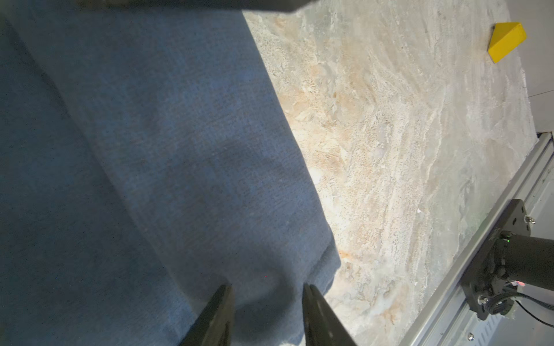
1. Within 3 cm, is the end effector aimed at the cloth at pixel (139,251)? (Y/N)
N
2. In the direction the gripper is pointing, how far off is the cloth at pixel (139,251), in centimetres?
about 2.1 cm
